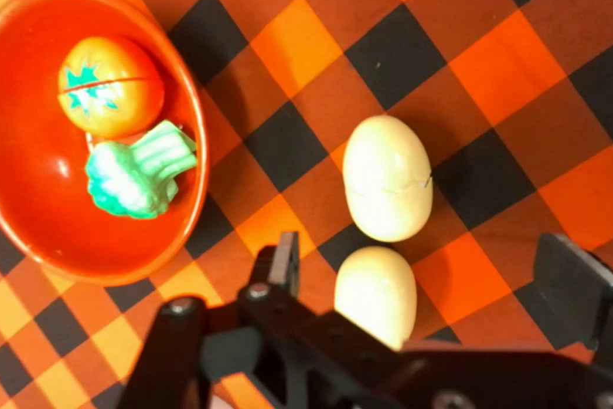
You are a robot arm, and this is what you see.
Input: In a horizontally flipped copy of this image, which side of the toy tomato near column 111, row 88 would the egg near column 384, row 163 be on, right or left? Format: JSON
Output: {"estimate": "left"}
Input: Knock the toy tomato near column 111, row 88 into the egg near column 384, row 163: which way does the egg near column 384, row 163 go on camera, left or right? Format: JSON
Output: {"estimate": "right"}
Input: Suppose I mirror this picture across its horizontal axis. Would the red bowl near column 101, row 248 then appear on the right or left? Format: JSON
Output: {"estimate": "left"}
